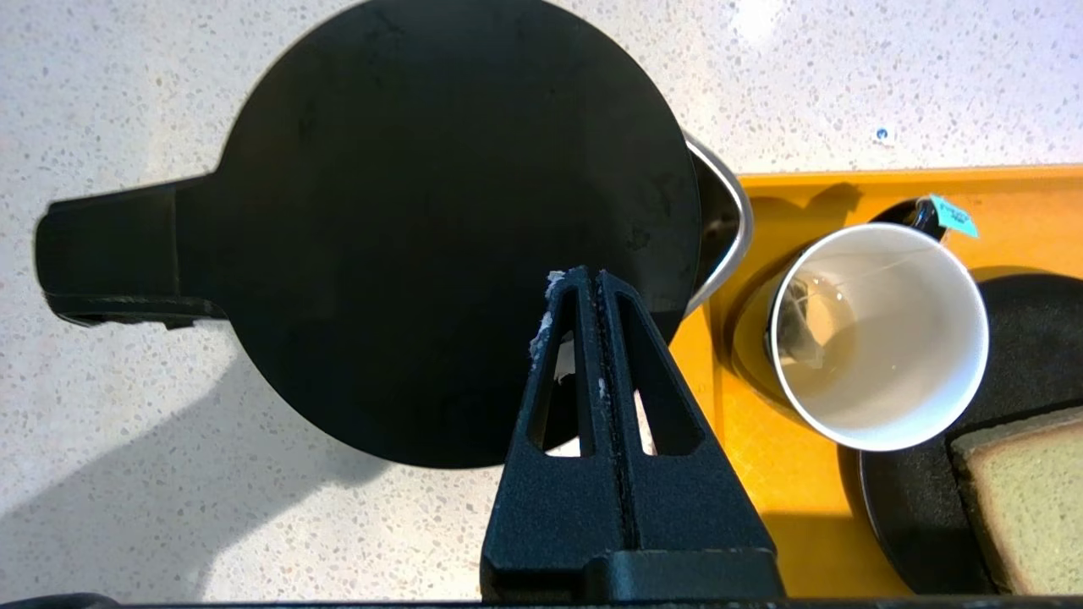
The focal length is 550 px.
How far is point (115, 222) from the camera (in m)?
0.139
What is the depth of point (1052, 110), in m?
0.326
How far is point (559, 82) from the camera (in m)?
0.143
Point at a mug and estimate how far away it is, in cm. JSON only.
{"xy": [877, 324], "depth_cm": 25.8}
